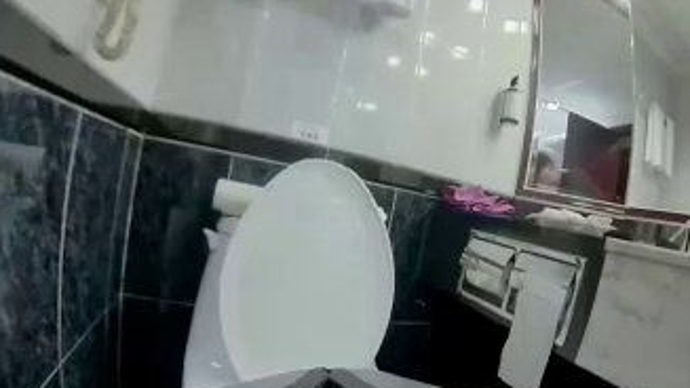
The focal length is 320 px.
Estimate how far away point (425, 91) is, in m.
0.90
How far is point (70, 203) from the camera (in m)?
0.41
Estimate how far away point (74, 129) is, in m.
0.38
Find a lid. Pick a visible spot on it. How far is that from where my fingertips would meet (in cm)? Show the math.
Where the fingertips would meet: pixel (348, 356), depth ≈ 11.0 cm
Lid: pixel (309, 275), depth ≈ 62.1 cm
Ahead = object depth − fingertip depth = 62.1 − 11.0 = 51.1 cm
Right of the fingertips ≈ -4.2 cm
Down from the fingertips ≈ 7.5 cm
Total distance = √(ahead² + right² + down²) = √(51.1² + (-4.2)² + 7.5²) = 51.8 cm
